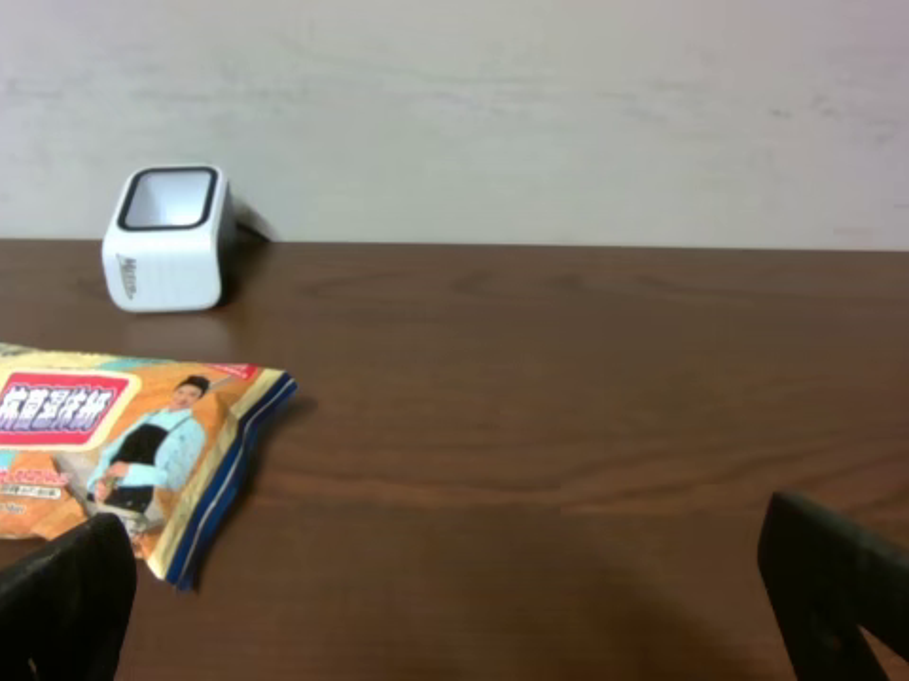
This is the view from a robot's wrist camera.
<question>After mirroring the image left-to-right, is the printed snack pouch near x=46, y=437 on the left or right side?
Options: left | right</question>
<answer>right</answer>
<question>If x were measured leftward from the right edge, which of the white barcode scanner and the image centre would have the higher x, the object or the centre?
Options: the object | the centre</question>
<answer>the object</answer>
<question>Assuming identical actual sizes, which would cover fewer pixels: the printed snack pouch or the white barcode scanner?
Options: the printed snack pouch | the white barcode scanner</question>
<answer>the white barcode scanner</answer>
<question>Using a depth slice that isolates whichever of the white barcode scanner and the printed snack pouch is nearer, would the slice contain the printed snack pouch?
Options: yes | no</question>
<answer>yes</answer>
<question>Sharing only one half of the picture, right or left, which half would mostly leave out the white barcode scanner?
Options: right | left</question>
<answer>right</answer>
